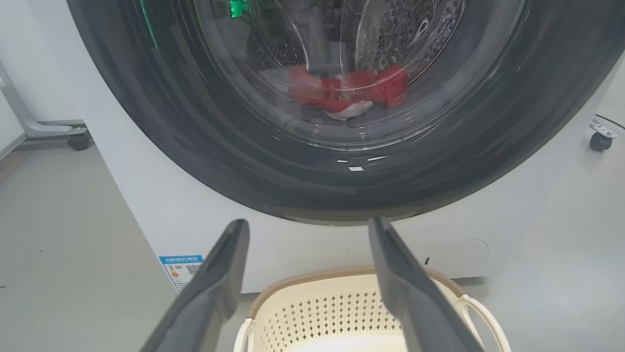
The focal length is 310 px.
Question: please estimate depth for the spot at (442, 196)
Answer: ~337 millimeters.

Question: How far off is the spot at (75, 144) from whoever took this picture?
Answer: ~868 millimeters.

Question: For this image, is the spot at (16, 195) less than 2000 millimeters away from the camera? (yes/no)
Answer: Yes.

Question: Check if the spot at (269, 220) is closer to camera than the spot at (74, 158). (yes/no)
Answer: Yes.

